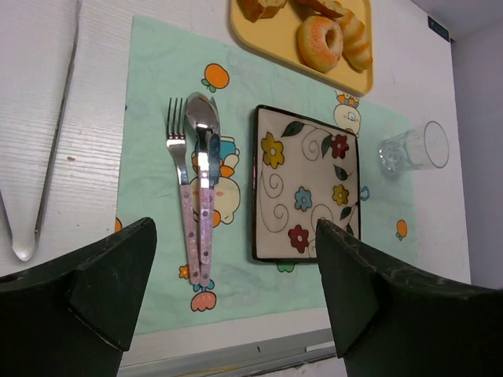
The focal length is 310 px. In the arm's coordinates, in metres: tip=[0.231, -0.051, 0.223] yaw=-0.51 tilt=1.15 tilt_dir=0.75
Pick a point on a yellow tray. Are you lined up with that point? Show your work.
Yellow tray: at (269, 35)
Going straight down, the gripper lands at: (128, 235)
Error right in the picture ≈ 0.184 m
Error up in the picture ≈ 0.300 m
Picture right, in the arm's axes = (cos(yaw), sin(yaw)) = (cos(-0.51), sin(-0.51)) = (0.873, -0.488)
Picture up, in the arm's axes = (-sin(yaw), cos(yaw)) = (0.488, 0.873)
Move = error right * picture right + error up * picture up = 0.184 * (0.873, -0.488) + 0.300 * (0.488, 0.873) = (0.307, 0.172) m
New position = tip + move = (0.231, -0.051) + (0.307, 0.172) = (0.538, 0.121) m
Length of the move = sqrt(0.307^2 + 0.172^2) = 0.352 m
Lined up (within 0.02 m)? 0.352 >= 0.02, so no
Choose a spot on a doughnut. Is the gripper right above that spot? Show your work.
Doughnut: at (320, 38)
Going straight down, the gripper lands at: (128, 235)
Error right in the picture ≈ 0.252 m
Error up in the picture ≈ 0.300 m
Picture right, in the arm's axes = (cos(yaw), sin(yaw)) = (cos(-0.51), sin(-0.51)) = (0.873, -0.488)
Picture up, in the arm's axes = (-sin(yaw), cos(yaw)) = (0.488, 0.873)
Move = error right * picture right + error up * picture up = 0.252 * (0.873, -0.488) + 0.300 * (0.488, 0.873) = (0.366, 0.139) m
New position = tip + move = (0.231, -0.051) + (0.366, 0.139) = (0.597, 0.088) m
Length of the move = sqrt(0.366^2 + 0.139^2) = 0.392 m
Lined up (within 0.02 m)? 0.392 >= 0.02, so no
